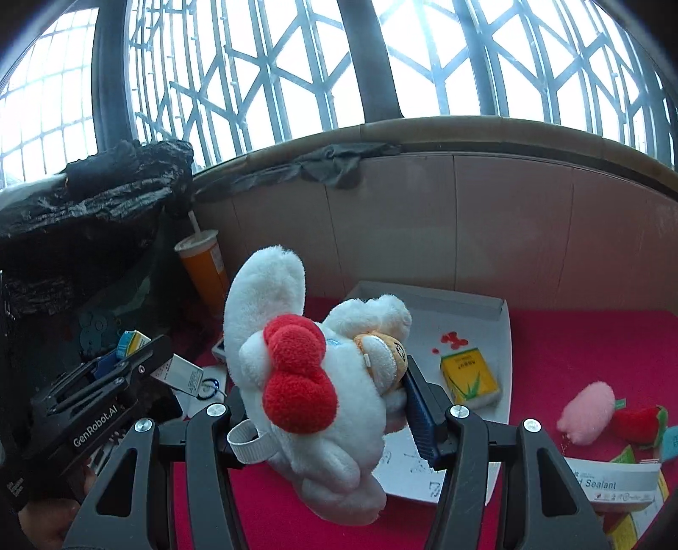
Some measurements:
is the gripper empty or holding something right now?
it's holding a white plush toy between its jaws.
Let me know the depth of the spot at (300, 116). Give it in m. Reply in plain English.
Its depth is about 0.533 meters.
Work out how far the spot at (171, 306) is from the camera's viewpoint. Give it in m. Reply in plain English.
Close to 0.482 meters.
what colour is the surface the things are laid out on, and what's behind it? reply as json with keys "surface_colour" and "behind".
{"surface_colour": "pinkish red", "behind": "a low wall with windows above it"}
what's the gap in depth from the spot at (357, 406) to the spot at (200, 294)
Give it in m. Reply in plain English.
The spot at (200, 294) sits 0.389 meters further back.
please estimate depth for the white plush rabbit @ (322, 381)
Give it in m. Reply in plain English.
Looks like 0.070 meters.
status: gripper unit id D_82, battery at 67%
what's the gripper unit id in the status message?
the gripper unit id is D_82.
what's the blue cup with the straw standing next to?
the cup with the straw is actually orange, and it's standing by the wall next to the black plastic.
